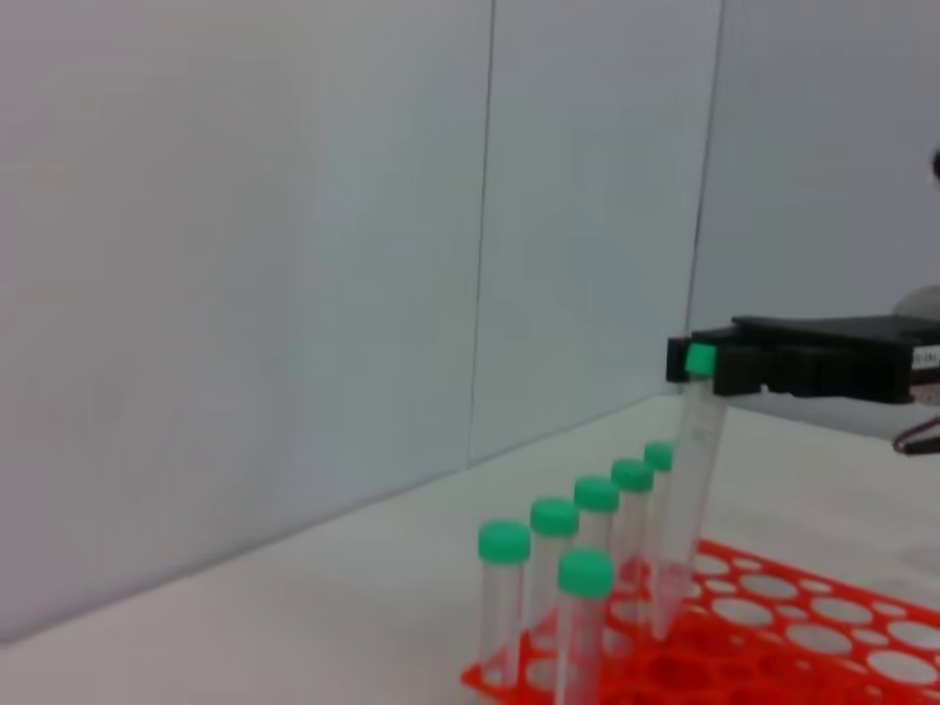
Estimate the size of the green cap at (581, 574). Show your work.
Real span ≈ 2.0 cm
Opposite edges: (558, 574), (614, 574)
Span in the image = 614 − 558 = 56 px
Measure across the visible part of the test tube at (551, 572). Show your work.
Real span ≈ 6.6 cm
Opposite edges: (548, 648), (555, 499)
Span in the image = √((555 − 548)² + (648 − 499)²) = 149 px
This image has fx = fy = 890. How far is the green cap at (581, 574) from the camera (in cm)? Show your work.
Distance from the camera = focal length × real span / span in the image = 890 × 2.0 / 56 = 31.8 cm
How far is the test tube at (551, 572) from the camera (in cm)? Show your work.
Distance from the camera = focal length × real span / span in the image = 890 × 6.6 / 149 = 39.4 cm
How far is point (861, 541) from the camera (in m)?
0.655
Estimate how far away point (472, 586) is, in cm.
54.8
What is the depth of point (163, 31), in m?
0.458
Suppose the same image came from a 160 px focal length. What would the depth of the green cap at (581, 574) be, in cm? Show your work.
Distance from the camera = focal length × real span / span in the image = 160 × 2.0 / 56 = 5.7 cm
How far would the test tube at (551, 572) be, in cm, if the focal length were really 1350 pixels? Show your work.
Distance from the camera = focal length × real span / span in the image = 1350 × 6.6 / 149 = 59.8 cm
